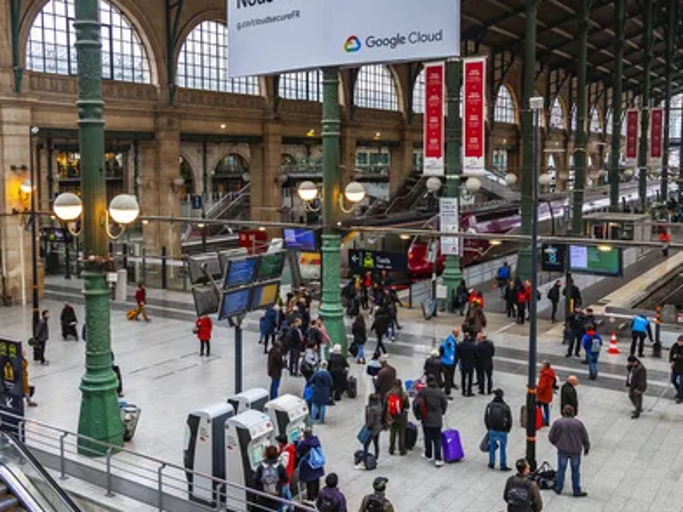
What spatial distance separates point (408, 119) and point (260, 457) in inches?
1716

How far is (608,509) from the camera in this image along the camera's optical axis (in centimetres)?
1083

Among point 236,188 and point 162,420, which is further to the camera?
point 236,188

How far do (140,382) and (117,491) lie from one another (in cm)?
637

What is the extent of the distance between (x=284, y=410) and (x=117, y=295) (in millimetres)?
3119

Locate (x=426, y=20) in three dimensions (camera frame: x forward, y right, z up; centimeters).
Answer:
(1145, 135, 380)

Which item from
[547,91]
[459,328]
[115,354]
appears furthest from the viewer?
[547,91]

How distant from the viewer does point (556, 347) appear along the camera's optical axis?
2051cm

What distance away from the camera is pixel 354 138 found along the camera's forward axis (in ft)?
150

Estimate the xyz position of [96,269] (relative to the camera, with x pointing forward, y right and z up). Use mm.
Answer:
(10640, -3742, -202)

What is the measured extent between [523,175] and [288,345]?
15.7 metres

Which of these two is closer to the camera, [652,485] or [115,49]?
[652,485]

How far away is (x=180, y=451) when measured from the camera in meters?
12.2

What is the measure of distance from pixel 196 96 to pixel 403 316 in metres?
16.7

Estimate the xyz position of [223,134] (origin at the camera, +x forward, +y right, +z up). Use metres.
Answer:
(36.73, -6.18, 6.36)

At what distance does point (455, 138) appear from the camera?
24.8 metres

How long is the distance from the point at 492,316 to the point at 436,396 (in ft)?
44.7

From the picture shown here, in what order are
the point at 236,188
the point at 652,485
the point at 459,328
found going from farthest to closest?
the point at 236,188, the point at 459,328, the point at 652,485

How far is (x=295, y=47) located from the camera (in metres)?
13.2

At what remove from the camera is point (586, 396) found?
16.2 m

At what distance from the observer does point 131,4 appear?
3030 cm

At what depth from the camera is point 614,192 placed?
40268mm
